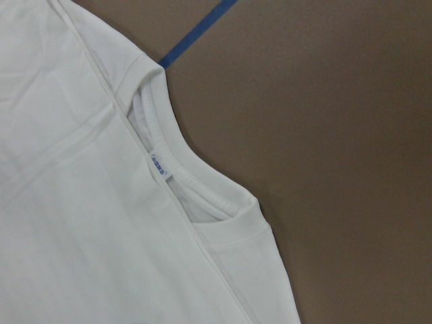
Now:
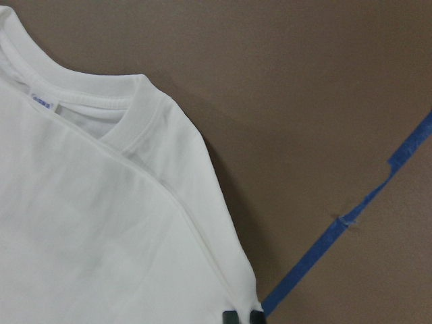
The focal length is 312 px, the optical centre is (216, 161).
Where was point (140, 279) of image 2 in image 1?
out of view
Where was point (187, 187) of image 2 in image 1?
out of view
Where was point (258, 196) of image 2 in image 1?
out of view
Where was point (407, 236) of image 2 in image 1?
out of view
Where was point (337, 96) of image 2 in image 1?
out of view
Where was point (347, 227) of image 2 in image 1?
out of view
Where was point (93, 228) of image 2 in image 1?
out of view
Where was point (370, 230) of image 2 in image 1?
out of view
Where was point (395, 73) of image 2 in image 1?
out of view
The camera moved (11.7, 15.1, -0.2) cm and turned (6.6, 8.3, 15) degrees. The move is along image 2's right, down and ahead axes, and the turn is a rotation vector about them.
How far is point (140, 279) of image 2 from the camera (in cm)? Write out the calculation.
Match in image 1: out of view, so can't triangulate
Estimated depth ~ 23.3 cm
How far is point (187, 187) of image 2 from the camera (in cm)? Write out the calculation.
Match in image 1: out of view, so can't triangulate
Estimated depth ~ 21.1 cm
